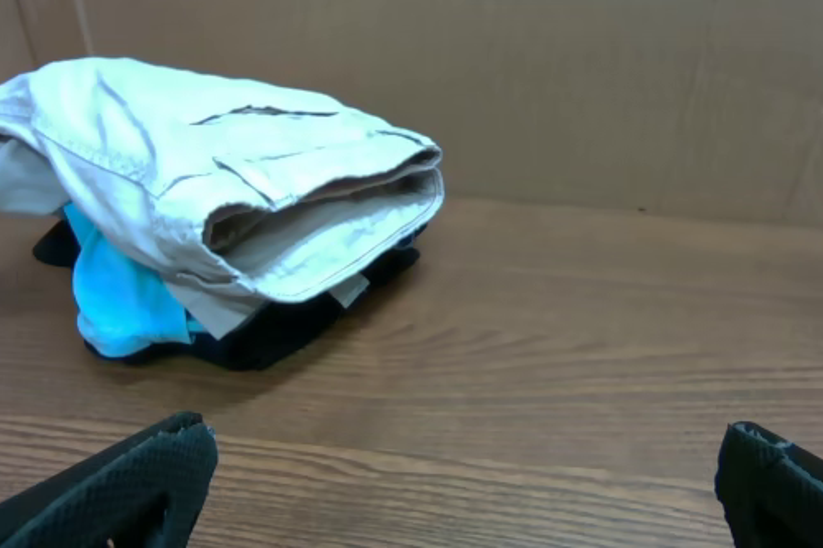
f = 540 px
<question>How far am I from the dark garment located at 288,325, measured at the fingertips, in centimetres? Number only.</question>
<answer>29.3</answer>
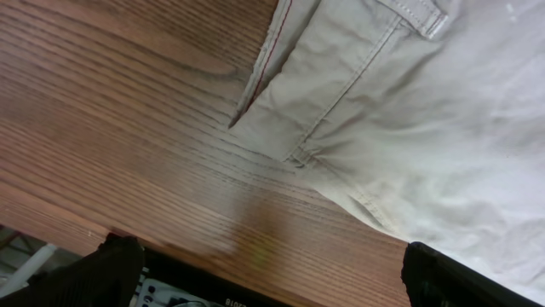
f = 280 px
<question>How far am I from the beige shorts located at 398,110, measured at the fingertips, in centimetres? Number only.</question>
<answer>12.4</answer>
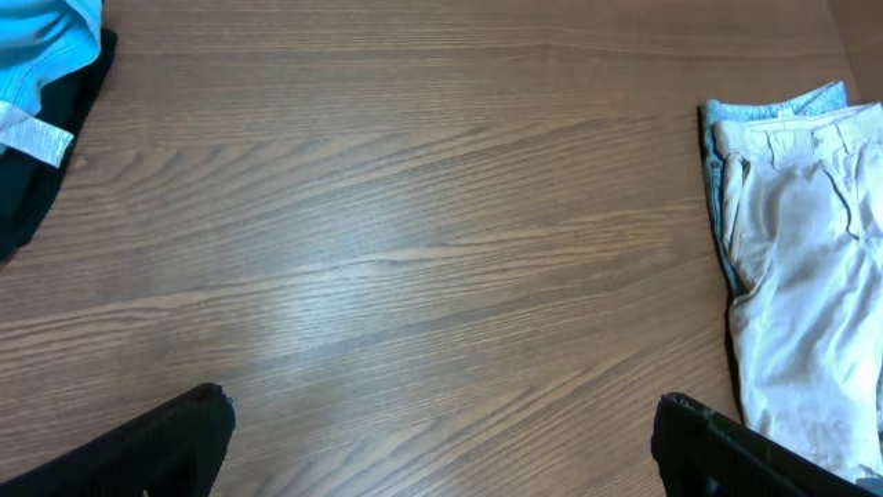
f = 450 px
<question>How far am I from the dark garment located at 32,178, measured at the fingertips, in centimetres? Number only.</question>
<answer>36.9</answer>
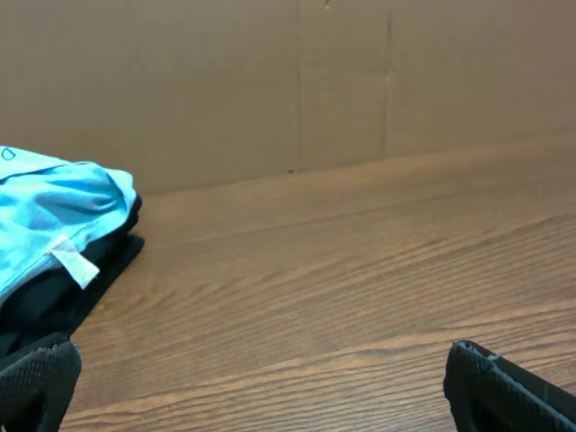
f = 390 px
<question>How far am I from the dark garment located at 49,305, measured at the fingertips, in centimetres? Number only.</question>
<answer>29.4</answer>
